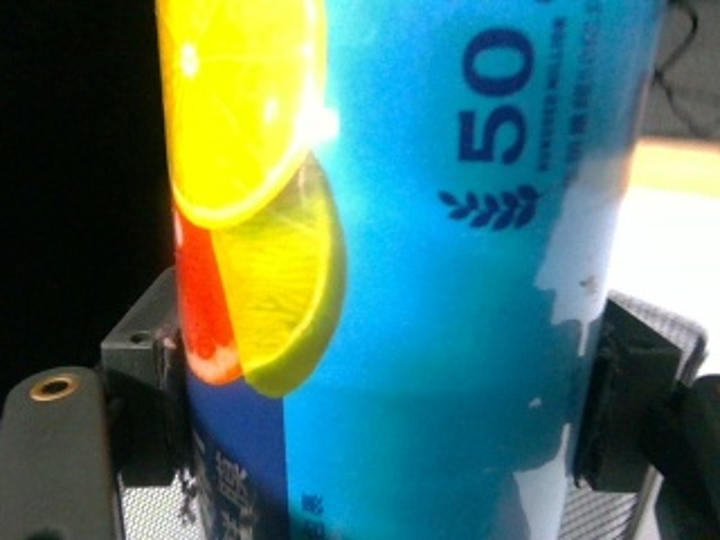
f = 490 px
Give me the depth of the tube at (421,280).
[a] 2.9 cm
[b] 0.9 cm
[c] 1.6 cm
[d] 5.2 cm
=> [d] 5.2 cm
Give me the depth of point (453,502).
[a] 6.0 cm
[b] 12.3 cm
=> [a] 6.0 cm
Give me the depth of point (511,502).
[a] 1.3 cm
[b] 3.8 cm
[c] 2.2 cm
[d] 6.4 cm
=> [d] 6.4 cm
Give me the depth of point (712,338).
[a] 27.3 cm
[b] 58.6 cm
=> [a] 27.3 cm
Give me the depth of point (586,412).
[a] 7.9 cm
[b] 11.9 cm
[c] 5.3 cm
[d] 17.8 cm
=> [a] 7.9 cm
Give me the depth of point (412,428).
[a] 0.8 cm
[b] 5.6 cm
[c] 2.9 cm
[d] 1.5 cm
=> [b] 5.6 cm
